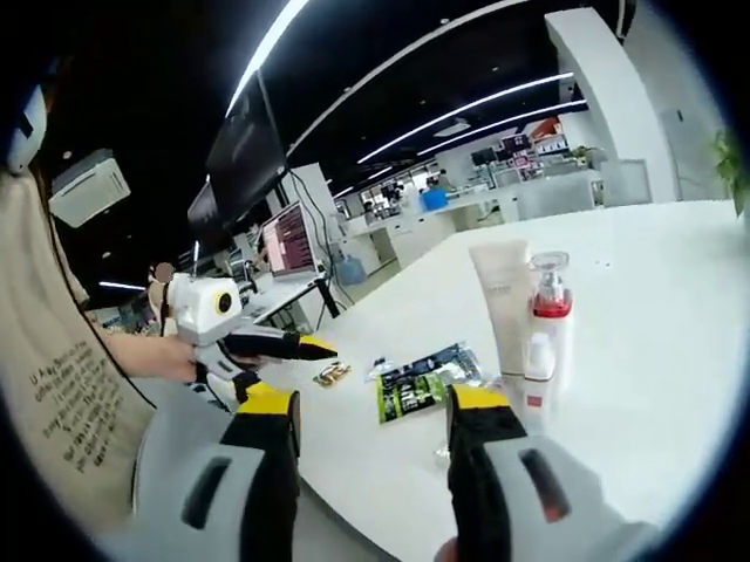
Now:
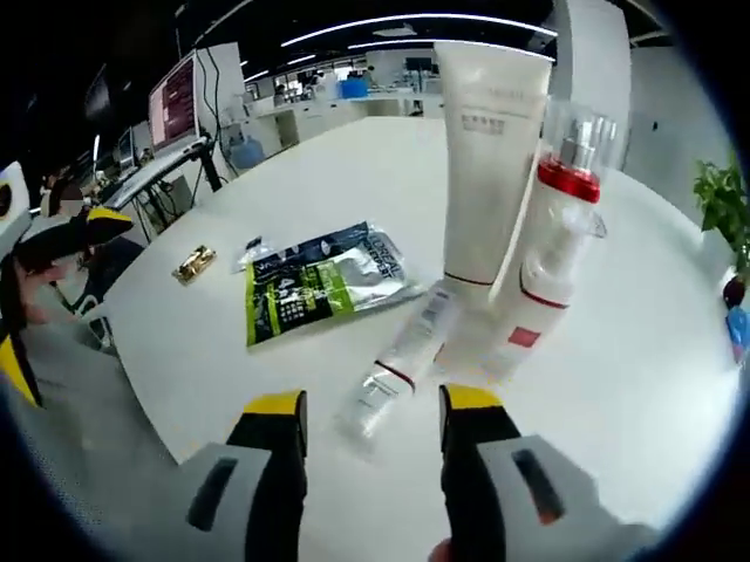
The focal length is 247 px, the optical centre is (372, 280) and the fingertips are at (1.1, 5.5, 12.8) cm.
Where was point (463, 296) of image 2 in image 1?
[512, 385]
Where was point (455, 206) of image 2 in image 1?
[497, 335]
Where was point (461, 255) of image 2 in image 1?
[508, 362]
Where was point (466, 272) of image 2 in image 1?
[511, 370]
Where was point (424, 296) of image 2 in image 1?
[488, 388]
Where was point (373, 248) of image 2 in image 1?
[461, 361]
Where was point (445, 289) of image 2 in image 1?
[501, 382]
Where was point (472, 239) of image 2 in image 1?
[510, 352]
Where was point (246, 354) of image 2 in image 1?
[379, 429]
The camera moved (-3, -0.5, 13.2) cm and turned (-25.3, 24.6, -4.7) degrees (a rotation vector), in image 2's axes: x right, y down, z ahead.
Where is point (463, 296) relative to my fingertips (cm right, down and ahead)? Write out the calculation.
In image 1: (512, 385)
Lens distortion: too large to triangulate
Depth by eye ≈ 17.0 cm
Right of the camera ≈ 6.6 cm
Down from the camera ≈ 1.2 cm
From the fingertips = (right, down, depth) - fingertips = (6.6, 1.2, 17.0) - (1.1, 5.5, 12.8) = (5.5, -4.3, 4.2) cm
Between the fingers? no
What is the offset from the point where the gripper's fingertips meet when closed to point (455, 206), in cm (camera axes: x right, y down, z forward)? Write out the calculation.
In image 1: (497, 335)
Lens distortion: too large to triangulate
Depth by eye ≈ 13.7 cm
Right of the camera ≈ 4.9 cm
Down from the camera ≈ -4.4 cm
From the fingertips = (right, down, depth) - fingertips = (4.9, -4.4, 13.7) - (1.1, 5.5, 12.8) = (3.8, -9.9, 0.9) cm
Between the fingers? no
